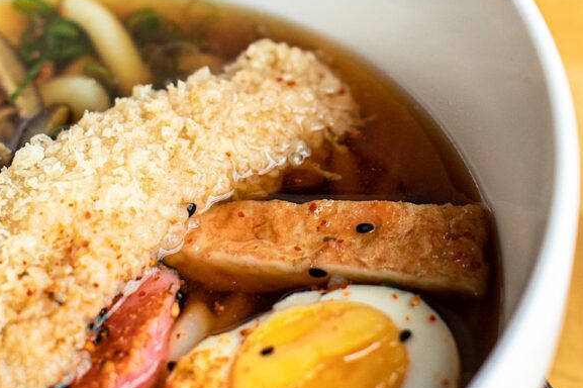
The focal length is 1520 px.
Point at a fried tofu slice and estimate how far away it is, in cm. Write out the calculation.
Position in the image: (336, 246)
Edge pixels: (166, 259), (486, 243)
Apparent span = √((486 − 166)² + (259 − 243)²) = 320 px
True span ≈ 6.3 cm
Distance = focal length × true span / apparent span = 1520 × 6.3 / 320 = 29.9 cm
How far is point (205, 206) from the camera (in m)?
0.312
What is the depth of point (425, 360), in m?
0.278
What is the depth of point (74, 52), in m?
0.347
